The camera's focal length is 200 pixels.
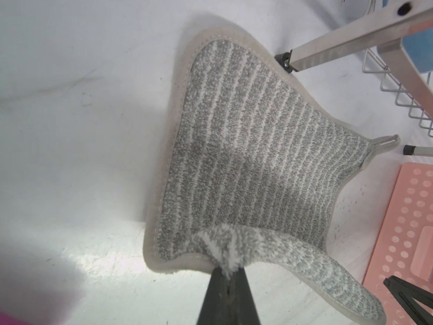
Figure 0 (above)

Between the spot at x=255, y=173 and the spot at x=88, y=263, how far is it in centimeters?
approx 12.5 cm
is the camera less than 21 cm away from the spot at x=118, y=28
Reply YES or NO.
YES
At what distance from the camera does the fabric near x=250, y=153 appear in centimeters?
Around 15.5 cm.
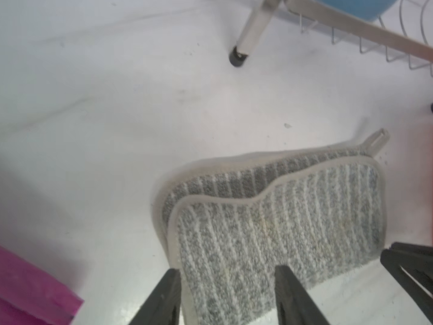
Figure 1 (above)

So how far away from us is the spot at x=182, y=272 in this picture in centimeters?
Its depth is about 16.7 cm.
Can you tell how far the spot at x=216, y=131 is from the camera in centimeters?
Maybe 18.2 cm.
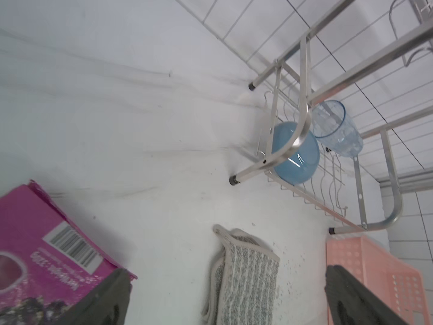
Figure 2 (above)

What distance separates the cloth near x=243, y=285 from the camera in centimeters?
Roughly 32.0 cm.
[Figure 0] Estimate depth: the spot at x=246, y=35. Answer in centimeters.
About 14.1 cm from the camera.
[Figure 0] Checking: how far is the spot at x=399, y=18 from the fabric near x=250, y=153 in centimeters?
My estimate is 10.3 cm.
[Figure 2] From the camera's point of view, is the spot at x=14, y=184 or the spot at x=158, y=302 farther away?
The spot at x=158, y=302 is the more distant one.
